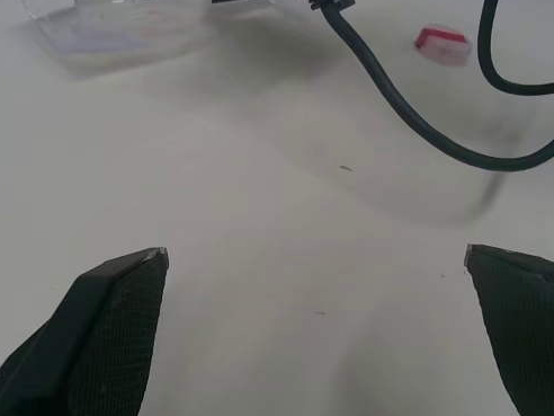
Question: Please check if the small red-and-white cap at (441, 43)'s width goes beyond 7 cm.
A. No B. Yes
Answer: A.

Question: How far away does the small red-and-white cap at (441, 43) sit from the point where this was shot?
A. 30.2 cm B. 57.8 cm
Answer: A.

